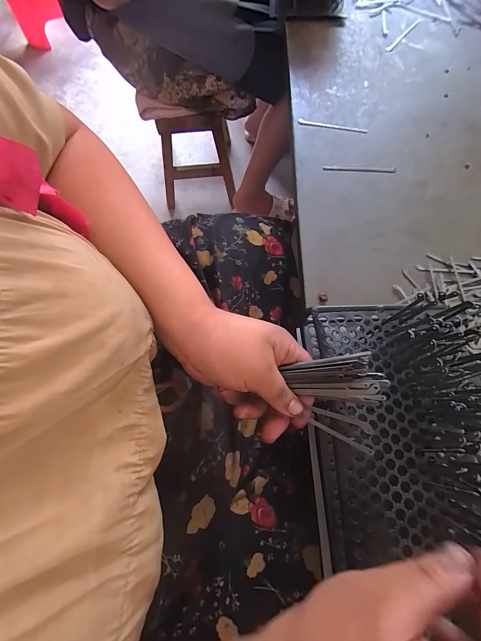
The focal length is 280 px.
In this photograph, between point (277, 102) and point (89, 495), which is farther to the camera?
point (277, 102)

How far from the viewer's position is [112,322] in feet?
0.557

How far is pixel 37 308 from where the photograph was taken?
136mm

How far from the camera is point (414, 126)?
465 mm

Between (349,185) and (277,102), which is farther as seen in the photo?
(277,102)

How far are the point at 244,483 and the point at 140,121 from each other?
1406 mm

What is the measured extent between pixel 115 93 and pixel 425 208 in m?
1.288

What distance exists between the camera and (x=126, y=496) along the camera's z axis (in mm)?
170

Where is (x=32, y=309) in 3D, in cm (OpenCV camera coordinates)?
(-10.1, -0.5, 13.4)

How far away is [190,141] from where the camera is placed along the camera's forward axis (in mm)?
1041

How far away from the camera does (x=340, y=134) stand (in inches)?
18.13

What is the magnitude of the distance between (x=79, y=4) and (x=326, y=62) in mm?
491

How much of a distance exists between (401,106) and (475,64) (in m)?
0.198

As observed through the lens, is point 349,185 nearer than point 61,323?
No

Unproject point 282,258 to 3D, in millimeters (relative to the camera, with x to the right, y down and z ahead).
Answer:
(72, -106, 486)

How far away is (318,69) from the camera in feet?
1.661

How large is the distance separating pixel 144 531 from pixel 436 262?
450 millimetres

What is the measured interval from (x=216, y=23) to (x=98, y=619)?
86.8cm

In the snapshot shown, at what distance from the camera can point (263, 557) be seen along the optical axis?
1.107 feet

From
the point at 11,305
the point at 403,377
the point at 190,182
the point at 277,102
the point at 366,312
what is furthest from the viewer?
the point at 190,182

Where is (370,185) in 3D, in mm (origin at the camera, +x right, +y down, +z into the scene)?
(200, -206, 433)

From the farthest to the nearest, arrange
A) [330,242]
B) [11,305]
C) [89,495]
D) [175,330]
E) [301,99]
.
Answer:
1. [301,99]
2. [330,242]
3. [175,330]
4. [89,495]
5. [11,305]

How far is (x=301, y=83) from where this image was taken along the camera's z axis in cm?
48.9
